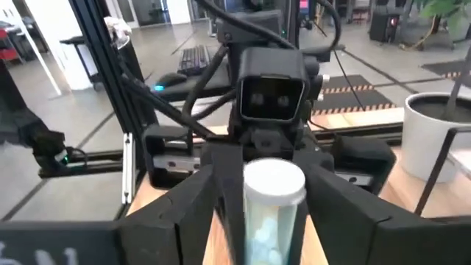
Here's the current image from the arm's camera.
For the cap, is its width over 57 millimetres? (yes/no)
No
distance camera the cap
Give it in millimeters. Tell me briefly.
The z-distance from the camera to the cap is 102 millimetres.
